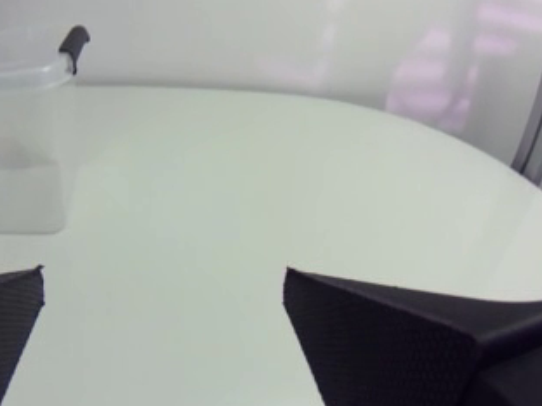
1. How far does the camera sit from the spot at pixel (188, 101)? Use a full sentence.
Looking through the camera, the spot at pixel (188, 101) is about 65.6 centimeters away.
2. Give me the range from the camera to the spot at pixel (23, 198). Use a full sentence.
The spot at pixel (23, 198) appears at a camera distance of 32.2 centimeters.
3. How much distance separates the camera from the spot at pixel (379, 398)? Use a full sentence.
Relative to the camera, the spot at pixel (379, 398) sits at a depth of 7.2 centimeters.
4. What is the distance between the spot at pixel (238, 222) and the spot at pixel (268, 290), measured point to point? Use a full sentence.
The actual distance between the spot at pixel (238, 222) and the spot at pixel (268, 290) is close to 9.4 centimeters.
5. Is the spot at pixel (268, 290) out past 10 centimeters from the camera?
Yes
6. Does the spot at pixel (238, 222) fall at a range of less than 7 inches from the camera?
No
